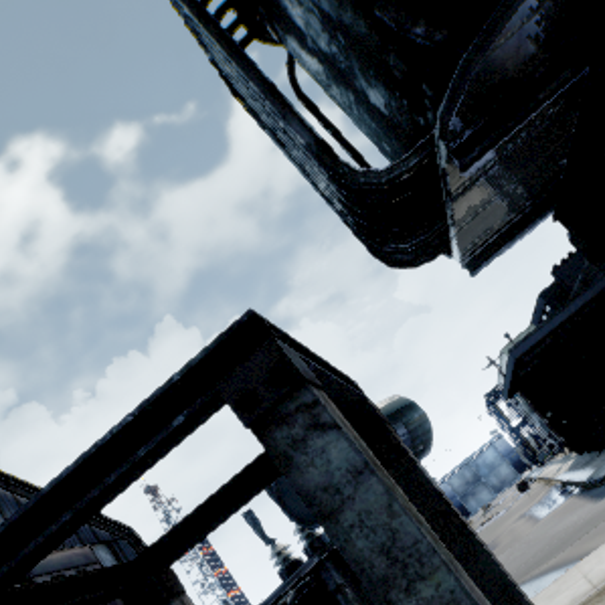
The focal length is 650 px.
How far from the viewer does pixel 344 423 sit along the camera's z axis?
2.73 m

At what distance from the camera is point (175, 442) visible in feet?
9.63

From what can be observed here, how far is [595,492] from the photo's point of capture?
21.8m

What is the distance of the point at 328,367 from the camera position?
413 centimetres

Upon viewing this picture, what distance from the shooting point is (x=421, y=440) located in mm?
6841

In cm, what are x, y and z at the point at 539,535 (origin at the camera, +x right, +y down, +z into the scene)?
(851, 839, 2205)

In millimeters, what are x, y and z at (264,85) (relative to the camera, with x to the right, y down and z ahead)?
(-205, -1171, 3807)

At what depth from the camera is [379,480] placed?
96.5 inches

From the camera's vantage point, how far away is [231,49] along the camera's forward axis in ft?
12.9

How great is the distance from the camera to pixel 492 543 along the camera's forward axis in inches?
1217

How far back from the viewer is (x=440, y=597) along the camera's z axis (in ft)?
7.46
